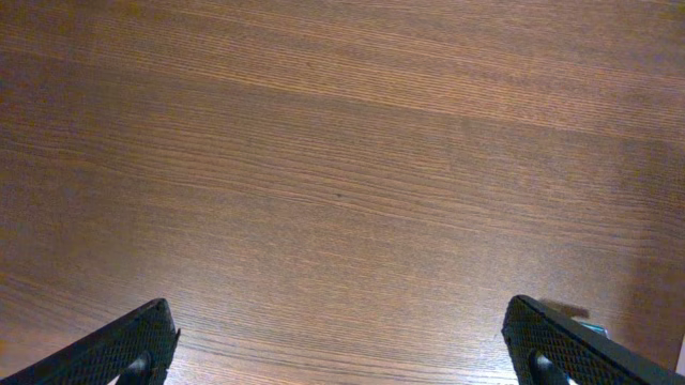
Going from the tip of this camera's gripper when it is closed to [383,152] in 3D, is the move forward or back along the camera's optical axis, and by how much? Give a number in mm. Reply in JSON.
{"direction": "forward", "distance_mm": 233}

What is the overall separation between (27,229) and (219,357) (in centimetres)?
23.7

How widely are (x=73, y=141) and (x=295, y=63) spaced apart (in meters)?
0.238

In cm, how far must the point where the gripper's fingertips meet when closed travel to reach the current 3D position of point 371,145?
24.8

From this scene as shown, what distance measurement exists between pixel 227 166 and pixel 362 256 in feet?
0.514

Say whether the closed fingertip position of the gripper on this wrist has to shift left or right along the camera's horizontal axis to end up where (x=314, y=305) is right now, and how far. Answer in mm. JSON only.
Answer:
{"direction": "left", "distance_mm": 27}

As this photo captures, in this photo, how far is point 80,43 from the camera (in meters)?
0.344

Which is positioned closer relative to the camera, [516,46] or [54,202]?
[516,46]

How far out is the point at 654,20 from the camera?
1.018 ft

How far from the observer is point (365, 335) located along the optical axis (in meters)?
0.334

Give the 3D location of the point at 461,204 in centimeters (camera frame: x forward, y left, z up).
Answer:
(32.5, -11.1, -1.1)

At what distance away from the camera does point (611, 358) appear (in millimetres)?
61

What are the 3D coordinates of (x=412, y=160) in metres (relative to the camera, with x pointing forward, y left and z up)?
(0.327, -0.065, 0.030)

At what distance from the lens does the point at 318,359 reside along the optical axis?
13.28 inches

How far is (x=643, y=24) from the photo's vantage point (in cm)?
31.1

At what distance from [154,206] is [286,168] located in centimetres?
13.8

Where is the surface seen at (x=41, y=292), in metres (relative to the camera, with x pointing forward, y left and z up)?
(0.352, 0.310, -0.102)

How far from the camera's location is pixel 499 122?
12.64 inches

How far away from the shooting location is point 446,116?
324mm

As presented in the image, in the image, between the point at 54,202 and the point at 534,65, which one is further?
the point at 54,202

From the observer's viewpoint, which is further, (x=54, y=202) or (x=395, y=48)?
(x=54, y=202)

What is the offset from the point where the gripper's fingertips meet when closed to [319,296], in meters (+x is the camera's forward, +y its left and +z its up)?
(0.240, 0.022, -0.066)

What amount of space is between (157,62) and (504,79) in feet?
1.093

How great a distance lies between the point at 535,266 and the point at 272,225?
0.825 feet

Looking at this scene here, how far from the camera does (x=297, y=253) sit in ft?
1.100
